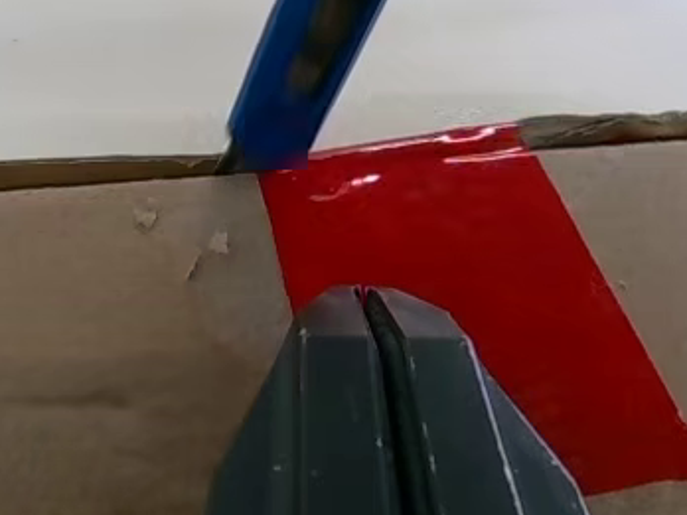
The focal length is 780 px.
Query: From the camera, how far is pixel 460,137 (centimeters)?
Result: 13.5 cm.
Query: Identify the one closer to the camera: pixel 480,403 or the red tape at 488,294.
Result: Pixel 480,403.
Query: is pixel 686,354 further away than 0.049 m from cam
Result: Yes.
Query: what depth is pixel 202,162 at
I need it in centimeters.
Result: 12.2 cm.
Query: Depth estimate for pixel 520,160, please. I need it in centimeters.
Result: 13.3 cm.
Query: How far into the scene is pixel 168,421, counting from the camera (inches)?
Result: 3.7 in.
